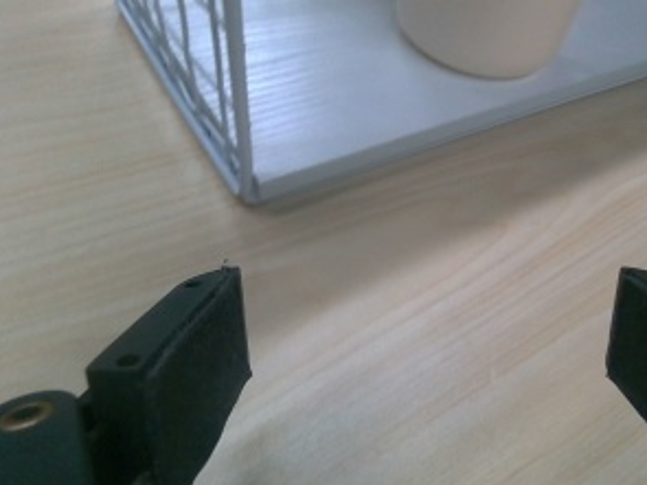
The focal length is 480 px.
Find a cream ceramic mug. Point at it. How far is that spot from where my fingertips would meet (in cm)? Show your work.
Where the fingertips would meet: pixel (420, 295), depth: about 11.4 cm
Cream ceramic mug: pixel (487, 38), depth: about 20.8 cm
Ahead = object depth - fingertip depth = 20.8 - 11.4 = 9.4 cm
Right of the fingertips: about 3.8 cm
Down from the fingertips: about -10.6 cm
Total distance = sqrt(ahead^2 + right^2 + down^2) = sqrt(9.4^2 + 3.8^2 + (-10.6)^2) = 14.7 cm
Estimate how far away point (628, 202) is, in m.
0.216
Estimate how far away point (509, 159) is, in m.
0.220
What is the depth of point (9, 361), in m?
0.131
